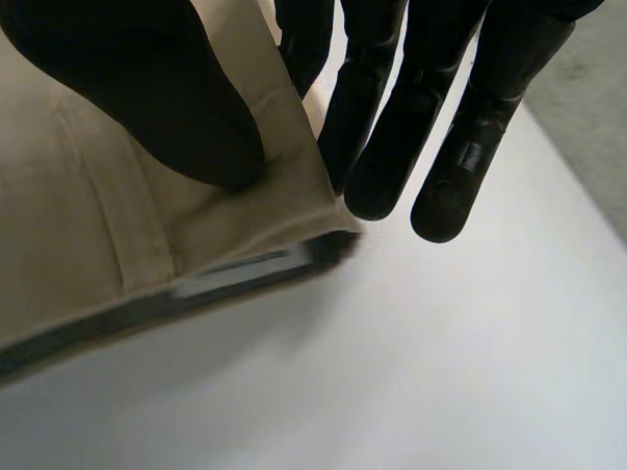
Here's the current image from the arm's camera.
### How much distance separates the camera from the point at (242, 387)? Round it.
It's 17 centimetres away.

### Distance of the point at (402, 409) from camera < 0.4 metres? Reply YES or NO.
YES

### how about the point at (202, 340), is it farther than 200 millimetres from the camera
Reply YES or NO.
NO

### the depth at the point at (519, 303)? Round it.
32 centimetres.

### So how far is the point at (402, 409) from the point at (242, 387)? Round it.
Approximately 9 centimetres.

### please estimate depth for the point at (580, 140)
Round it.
It's 56 centimetres away.

